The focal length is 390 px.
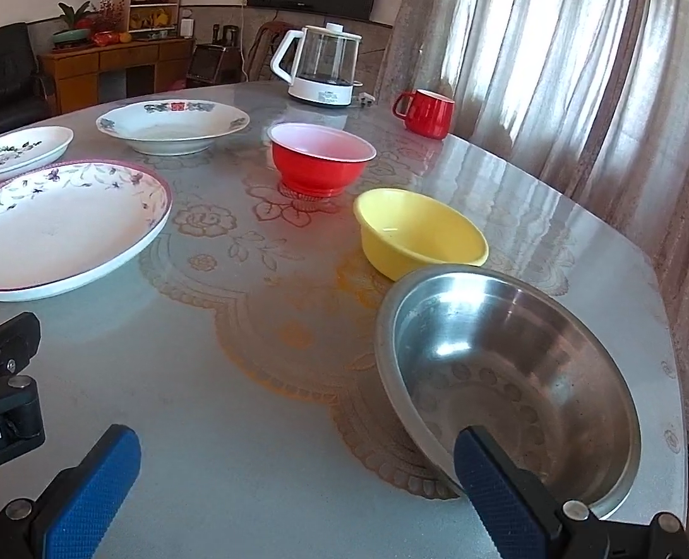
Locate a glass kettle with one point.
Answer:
(325, 65)

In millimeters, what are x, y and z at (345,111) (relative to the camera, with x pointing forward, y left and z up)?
(752, -9, 348)

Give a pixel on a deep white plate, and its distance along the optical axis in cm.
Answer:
[173, 127], 48.1 cm

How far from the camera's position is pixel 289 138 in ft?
1.38

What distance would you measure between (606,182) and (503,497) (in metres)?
1.84

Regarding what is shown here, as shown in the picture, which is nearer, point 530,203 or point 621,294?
point 621,294

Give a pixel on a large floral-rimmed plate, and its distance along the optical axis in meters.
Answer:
(57,229), 0.259 meters

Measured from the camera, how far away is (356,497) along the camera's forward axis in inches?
6.53

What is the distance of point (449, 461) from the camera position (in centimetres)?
13.4

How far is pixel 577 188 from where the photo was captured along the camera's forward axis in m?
1.52

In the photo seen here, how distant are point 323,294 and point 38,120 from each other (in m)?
2.77

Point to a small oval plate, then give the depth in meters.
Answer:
[19,154], 0.355 meters

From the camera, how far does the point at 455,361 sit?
25.2 cm

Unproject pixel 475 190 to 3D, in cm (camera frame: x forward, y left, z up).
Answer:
(54.9, -19.6, 13.4)

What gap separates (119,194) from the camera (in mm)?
312

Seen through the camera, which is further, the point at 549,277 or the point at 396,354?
the point at 549,277

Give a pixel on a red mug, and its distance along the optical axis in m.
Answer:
[426,114], 0.703 m

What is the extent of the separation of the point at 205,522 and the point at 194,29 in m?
3.38

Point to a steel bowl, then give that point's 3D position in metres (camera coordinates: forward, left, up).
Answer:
(508, 371), at (0.250, -0.117, -0.062)

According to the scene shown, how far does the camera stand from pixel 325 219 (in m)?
0.37

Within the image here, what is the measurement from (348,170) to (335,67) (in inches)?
18.30

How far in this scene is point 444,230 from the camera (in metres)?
0.35

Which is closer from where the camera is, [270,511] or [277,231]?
[270,511]
